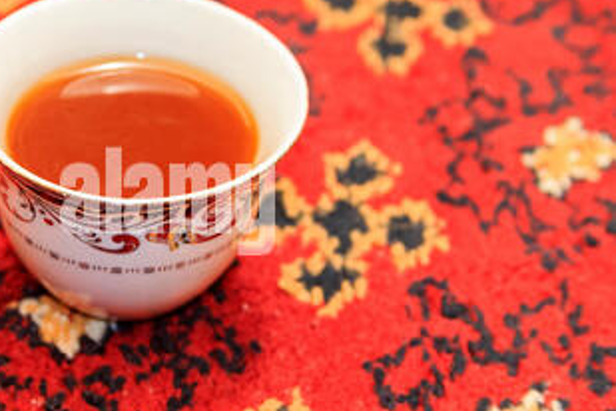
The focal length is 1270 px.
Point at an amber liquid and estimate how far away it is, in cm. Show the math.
Position in the image: (130, 120)
Edge pixels: (8, 122), (254, 118)
Size in pixels = sqrt((254 - 8)^2 + (122 - 118)^2) = 246 px
Real size: about 4.8 cm
Depth = focal length * real size / size in pixels = 1270 * 4.8 / 246 = 24.8 cm
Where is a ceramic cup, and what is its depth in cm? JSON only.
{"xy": [130, 230], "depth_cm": 22.3}
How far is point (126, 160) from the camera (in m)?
0.239
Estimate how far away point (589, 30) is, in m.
0.323
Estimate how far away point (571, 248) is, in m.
0.279
